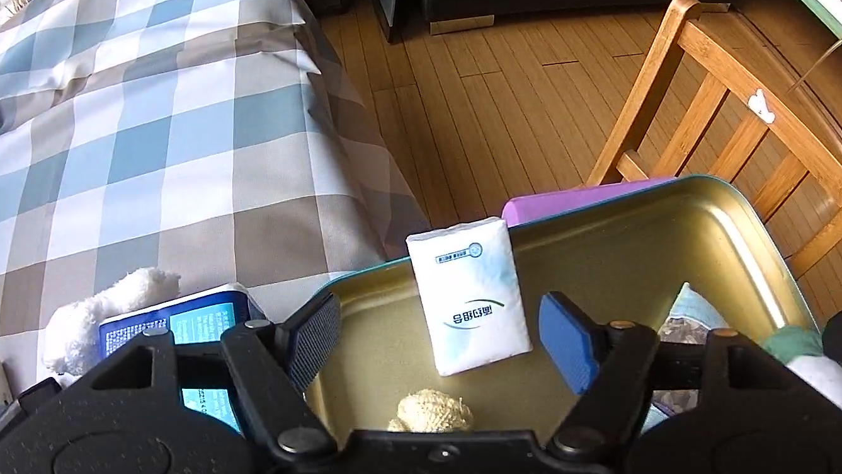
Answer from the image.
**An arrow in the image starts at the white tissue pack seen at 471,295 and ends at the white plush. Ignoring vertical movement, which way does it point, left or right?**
left

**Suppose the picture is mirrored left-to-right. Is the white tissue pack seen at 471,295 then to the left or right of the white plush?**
left

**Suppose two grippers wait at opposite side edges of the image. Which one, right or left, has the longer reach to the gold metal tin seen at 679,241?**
left

